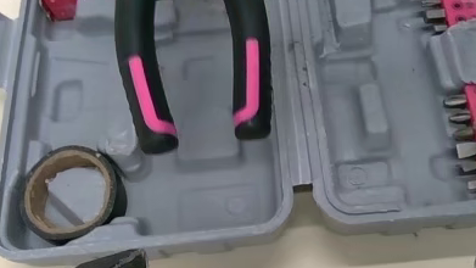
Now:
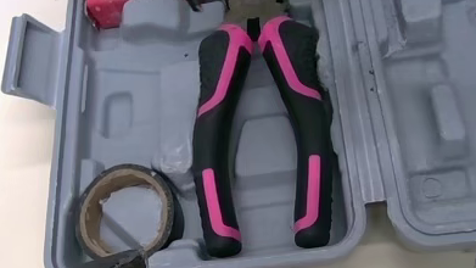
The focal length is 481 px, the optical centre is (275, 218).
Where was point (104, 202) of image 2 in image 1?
[49, 182]
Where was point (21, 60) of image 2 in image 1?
out of view
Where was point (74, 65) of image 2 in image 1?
[26, 51]
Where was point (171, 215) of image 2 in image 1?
[113, 193]
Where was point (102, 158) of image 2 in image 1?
[50, 140]
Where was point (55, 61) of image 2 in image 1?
[7, 46]
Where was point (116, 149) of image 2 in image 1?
[64, 132]
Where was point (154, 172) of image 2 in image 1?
[99, 154]
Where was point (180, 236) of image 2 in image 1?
[122, 214]
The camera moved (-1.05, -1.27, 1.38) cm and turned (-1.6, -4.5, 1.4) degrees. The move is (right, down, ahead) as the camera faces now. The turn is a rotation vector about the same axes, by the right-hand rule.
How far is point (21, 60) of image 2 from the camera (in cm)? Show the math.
In image 1: out of view, so can't triangulate
Depth by eye ≈ 19.9 cm
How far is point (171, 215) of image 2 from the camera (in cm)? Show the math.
In image 1: (113, 193)
Lens distortion: small
Corrected for the turn = (113, 193) rotated by (1.6, 4.5, -1.4) degrees = (153, 184)
Parallax in y = 184 − 215 = -31 px
Pixels from centre = 184 − 218 = -34 px
Depth = (focal length × move down − pixels from centre × move ahead) ÷ parallax = (481 × (-1.27) − (-34) × 1.38) ÷ (-31) = (-610.87 − (-46.92)) ÷ (-31) = -563.95 ÷ (-31) = 18.2 cm
